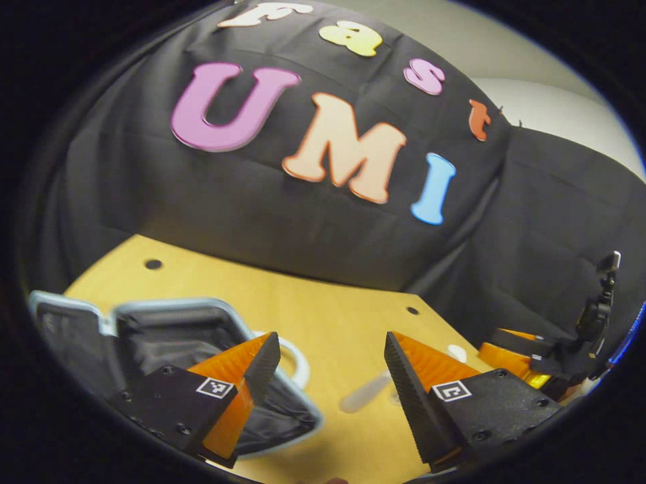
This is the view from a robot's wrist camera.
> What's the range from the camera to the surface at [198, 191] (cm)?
50.3 cm
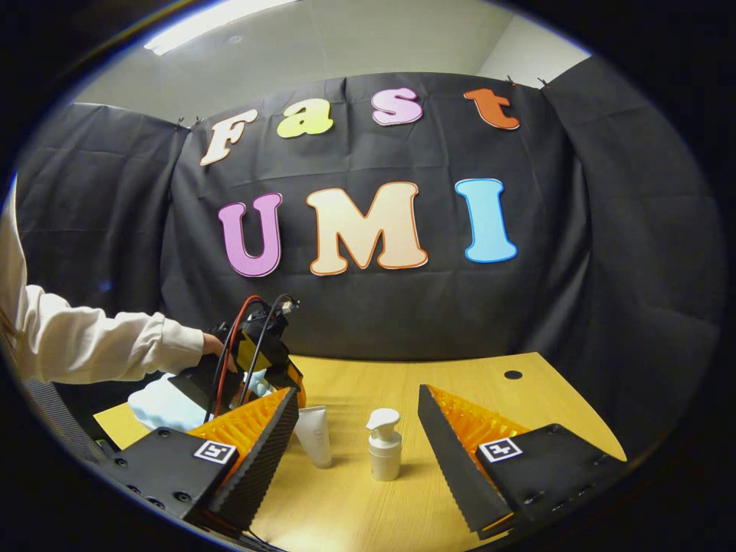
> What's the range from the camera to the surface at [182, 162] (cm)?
83.5 cm
